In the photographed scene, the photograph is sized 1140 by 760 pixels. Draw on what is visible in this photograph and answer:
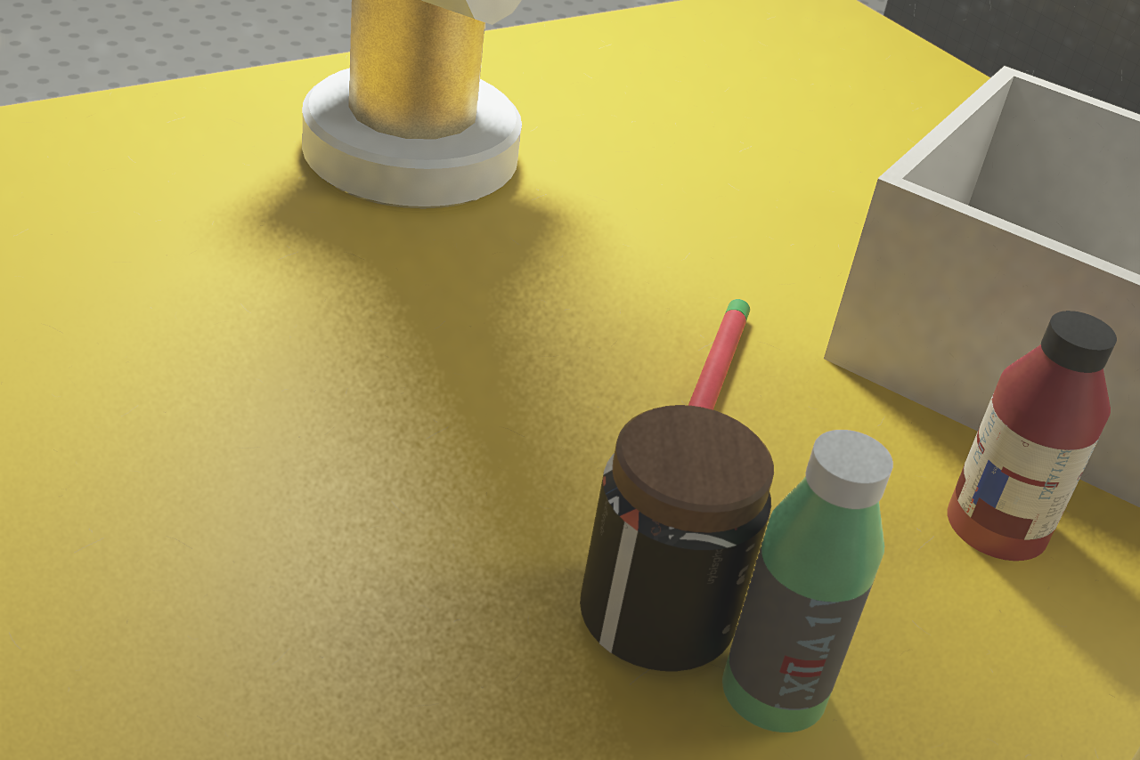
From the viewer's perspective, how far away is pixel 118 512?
62.5cm

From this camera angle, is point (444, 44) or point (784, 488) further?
point (444, 44)

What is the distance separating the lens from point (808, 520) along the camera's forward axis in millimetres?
514

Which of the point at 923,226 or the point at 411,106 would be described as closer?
the point at 923,226

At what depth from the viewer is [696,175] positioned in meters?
0.943

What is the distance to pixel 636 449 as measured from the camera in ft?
1.807

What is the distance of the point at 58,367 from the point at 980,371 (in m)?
0.485

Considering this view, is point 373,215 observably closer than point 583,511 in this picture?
No

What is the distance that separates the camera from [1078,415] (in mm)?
622

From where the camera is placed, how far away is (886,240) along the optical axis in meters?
0.731

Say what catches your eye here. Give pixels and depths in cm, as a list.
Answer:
- bottle [810,586]: 52.1 cm

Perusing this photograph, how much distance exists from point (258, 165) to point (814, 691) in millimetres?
515

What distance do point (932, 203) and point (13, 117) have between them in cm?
58.6

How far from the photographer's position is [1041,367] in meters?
0.626

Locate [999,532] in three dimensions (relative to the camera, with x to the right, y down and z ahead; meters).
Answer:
(0.210, 0.075, 0.666)

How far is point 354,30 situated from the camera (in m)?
0.844

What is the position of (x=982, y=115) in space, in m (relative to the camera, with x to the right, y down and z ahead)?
(0.248, -0.159, 0.819)

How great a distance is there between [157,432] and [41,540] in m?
0.085
